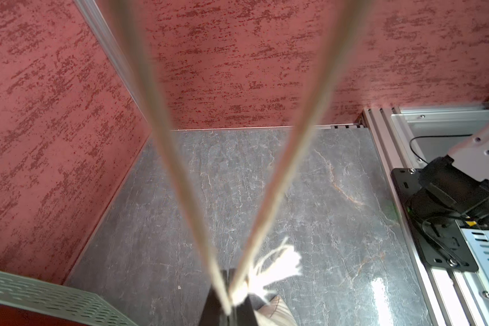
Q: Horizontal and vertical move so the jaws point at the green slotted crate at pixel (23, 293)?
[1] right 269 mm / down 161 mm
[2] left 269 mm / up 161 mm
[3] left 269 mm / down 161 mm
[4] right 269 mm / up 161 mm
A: [3]
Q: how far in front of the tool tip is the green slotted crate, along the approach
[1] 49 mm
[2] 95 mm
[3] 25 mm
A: [2]
